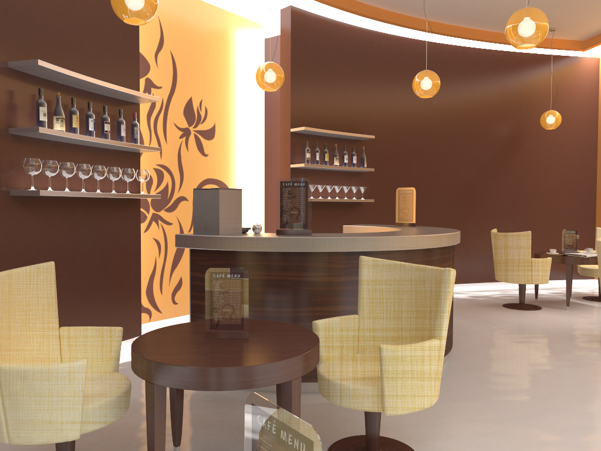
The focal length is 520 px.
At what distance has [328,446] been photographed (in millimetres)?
2839

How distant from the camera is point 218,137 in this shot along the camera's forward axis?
6571 millimetres

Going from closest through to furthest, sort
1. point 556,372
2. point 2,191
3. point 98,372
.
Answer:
point 98,372
point 2,191
point 556,372

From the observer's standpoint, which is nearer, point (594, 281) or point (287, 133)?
point (287, 133)

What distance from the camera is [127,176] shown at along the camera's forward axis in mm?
4453

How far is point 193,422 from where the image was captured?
3148 millimetres

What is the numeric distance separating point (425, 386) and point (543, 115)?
6698 mm

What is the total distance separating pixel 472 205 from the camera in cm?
821

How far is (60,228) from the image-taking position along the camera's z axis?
4.01 meters

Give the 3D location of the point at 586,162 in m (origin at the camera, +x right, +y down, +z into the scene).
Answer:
(4.76, -1.05, 8.68)

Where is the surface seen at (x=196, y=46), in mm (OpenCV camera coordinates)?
(-1253, -2150, 6262)

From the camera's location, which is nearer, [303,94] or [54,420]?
[54,420]

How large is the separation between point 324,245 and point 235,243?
0.61 meters

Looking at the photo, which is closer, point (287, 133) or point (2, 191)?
point (2, 191)

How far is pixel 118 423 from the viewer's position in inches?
123

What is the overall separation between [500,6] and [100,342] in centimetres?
670

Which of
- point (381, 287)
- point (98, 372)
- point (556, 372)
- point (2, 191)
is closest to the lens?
point (98, 372)

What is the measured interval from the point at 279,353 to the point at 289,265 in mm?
1388

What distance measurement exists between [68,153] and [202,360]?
2658mm

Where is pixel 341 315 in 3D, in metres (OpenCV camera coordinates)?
(0.29, 0.62, 3.62)

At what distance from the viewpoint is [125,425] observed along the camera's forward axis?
3.10m

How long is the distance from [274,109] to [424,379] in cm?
585

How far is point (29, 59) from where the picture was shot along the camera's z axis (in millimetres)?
3701
